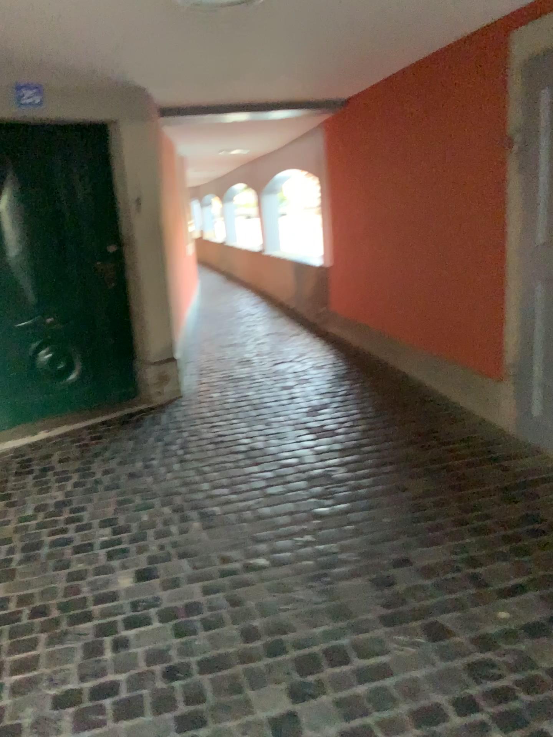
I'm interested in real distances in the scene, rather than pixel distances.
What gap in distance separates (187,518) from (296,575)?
67 centimetres

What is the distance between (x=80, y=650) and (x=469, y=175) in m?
3.01

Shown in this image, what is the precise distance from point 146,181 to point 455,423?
2.55 meters

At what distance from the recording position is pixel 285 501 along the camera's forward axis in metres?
2.77

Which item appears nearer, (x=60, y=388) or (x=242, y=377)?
(x=60, y=388)

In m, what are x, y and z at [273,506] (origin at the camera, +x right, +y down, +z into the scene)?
(-0.01, 0.66, 2.73)

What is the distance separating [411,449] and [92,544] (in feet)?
5.47

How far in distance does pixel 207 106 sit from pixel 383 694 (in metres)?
4.21

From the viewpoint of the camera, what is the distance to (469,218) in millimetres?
3484

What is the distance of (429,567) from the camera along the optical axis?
2.21 meters

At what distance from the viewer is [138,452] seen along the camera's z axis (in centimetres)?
347

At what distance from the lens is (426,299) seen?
413 centimetres

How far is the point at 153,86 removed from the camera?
3879mm

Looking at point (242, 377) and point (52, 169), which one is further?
point (242, 377)

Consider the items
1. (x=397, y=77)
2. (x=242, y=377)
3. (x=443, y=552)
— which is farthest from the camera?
(x=242, y=377)

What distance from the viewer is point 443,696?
1.65 m

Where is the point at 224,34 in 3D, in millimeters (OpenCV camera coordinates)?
(-226, -1458, 2711)

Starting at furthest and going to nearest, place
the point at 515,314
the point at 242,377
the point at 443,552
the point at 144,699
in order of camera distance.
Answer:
the point at 242,377
the point at 515,314
the point at 443,552
the point at 144,699

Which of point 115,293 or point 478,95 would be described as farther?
point 115,293

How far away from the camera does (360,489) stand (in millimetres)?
2830

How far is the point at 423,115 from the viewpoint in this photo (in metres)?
3.84

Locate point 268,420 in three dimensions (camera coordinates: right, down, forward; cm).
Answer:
(-5, 37, 375)

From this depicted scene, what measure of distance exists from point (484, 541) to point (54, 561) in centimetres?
169
